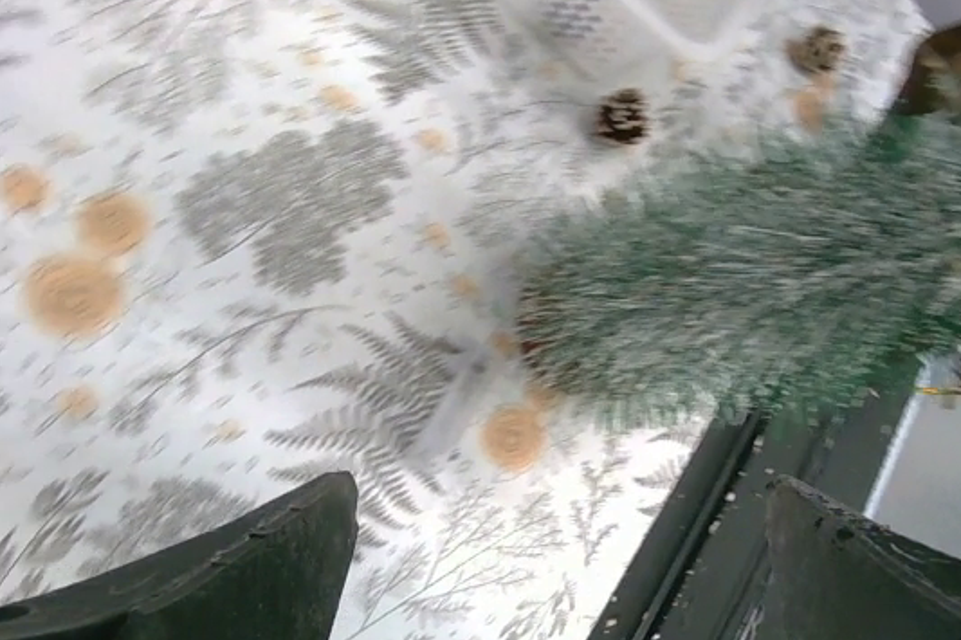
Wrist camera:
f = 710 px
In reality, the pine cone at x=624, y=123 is 3.4 cm wide.
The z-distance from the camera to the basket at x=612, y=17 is 41.7 cm.
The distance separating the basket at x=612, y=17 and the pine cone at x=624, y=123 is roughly 7.1 cm.
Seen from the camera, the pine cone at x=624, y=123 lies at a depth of 47.2 cm.
